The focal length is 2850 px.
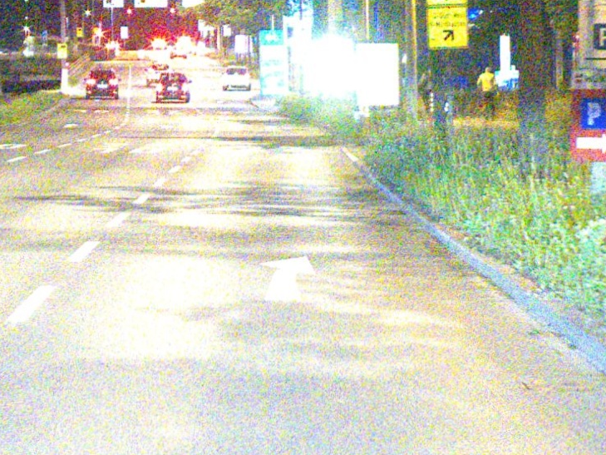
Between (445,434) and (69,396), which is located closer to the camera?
(445,434)

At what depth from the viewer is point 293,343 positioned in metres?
16.9

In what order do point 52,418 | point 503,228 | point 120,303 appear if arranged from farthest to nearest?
point 503,228, point 120,303, point 52,418

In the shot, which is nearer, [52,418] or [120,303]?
[52,418]

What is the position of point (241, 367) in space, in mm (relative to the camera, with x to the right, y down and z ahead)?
(-332, 750, 15422)

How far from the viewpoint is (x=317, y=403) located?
1391cm

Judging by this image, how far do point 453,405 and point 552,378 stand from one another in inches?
62.0

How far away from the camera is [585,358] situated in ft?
52.8

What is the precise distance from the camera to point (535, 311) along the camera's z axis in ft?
63.6

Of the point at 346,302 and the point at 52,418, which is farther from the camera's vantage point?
the point at 346,302

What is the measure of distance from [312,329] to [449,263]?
270 inches

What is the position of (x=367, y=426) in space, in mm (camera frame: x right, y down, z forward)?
(292, 885, 12851)

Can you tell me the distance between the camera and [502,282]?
2223 cm

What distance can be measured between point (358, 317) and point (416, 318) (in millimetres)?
491

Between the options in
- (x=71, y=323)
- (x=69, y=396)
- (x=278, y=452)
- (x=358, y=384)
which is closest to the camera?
(x=278, y=452)

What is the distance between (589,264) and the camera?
67.6 ft

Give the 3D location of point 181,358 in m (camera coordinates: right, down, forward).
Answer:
(-0.68, 0.72, 15.89)

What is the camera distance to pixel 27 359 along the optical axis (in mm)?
15682

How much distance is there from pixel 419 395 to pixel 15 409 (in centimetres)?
209

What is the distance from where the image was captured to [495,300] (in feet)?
67.3

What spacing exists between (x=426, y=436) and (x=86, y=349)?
4.13 m

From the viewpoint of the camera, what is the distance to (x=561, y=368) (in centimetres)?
1563

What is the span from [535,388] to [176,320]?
417 cm
